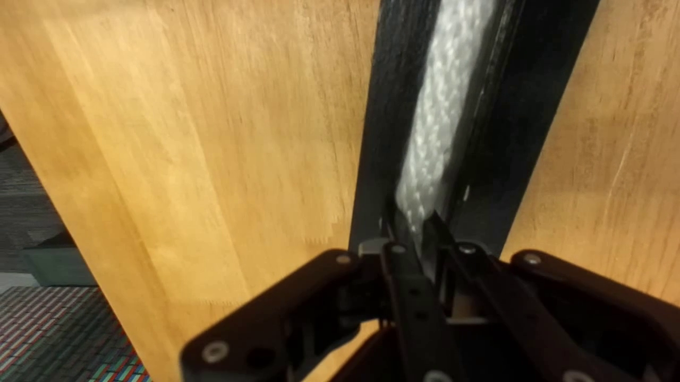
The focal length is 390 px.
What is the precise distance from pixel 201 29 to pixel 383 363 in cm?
19.7

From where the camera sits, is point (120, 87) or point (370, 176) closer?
point (370, 176)

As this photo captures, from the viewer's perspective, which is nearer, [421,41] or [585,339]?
[585,339]

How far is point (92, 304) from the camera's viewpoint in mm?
1134

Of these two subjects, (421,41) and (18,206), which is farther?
(18,206)

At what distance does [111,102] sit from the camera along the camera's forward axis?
245mm

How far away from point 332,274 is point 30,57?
25.3cm

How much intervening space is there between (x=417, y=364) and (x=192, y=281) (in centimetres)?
27.8

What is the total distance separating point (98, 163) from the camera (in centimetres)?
27.2

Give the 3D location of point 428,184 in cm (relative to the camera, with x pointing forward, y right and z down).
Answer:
(15.7, 3.5, -0.3)

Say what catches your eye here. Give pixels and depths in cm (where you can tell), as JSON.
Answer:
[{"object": "bar", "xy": [531, 116], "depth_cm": 14.1}, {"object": "rope", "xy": [447, 90]}]

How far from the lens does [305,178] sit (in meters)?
0.242

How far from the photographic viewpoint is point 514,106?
14.0 cm

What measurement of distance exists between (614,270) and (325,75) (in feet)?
0.660

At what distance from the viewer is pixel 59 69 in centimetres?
24.1

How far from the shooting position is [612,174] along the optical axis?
20.2 cm

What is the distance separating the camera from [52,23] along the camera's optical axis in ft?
0.743

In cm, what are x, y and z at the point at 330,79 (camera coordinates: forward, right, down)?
(20.9, -0.6, -6.1)
